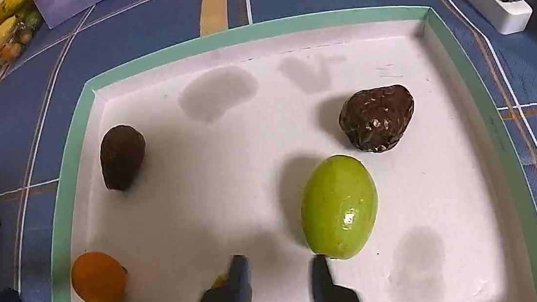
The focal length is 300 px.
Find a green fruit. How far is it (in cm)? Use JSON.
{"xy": [339, 207], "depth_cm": 13.2}
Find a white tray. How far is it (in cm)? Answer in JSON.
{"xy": [445, 35], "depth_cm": 17.4}
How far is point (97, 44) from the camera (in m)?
0.273
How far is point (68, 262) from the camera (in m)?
0.167
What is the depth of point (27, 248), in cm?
19.8
